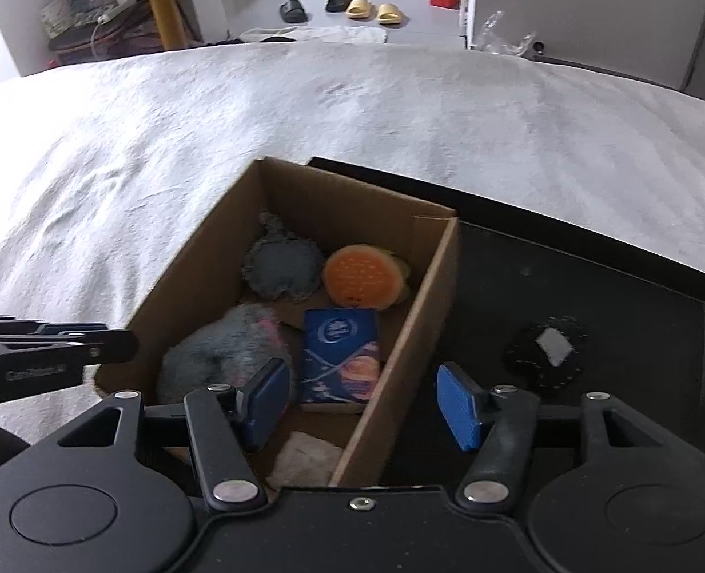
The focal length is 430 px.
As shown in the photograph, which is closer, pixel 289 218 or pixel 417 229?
pixel 417 229

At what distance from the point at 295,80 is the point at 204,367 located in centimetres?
45.3

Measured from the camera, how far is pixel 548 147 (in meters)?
0.418

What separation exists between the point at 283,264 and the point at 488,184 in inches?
8.60

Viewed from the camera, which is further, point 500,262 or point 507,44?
point 507,44

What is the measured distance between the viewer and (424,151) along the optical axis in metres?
0.427

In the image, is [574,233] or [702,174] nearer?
[574,233]

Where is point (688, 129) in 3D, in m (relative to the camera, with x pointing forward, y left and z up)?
(0.417, -0.458, 0.209)

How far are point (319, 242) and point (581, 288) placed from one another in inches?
8.19

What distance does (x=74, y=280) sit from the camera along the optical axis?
36.0 centimetres

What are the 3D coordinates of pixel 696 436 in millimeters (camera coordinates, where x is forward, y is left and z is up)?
(222, -250, -114)

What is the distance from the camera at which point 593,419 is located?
3.18 inches

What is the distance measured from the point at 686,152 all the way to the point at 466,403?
0.525m

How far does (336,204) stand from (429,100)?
28.8 cm

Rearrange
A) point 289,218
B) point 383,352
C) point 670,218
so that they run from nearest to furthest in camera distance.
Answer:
point 383,352 → point 289,218 → point 670,218

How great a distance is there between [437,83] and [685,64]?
133.1 cm

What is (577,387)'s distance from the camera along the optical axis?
0.858 feet

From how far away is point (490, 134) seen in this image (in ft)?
1.433

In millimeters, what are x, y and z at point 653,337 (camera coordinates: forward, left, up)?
(272, -234, -43)

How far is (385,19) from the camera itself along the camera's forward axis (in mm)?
1533

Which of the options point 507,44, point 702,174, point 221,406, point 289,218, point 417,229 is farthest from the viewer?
point 507,44

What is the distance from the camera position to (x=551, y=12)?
1.076 meters

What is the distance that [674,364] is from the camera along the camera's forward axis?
256 mm
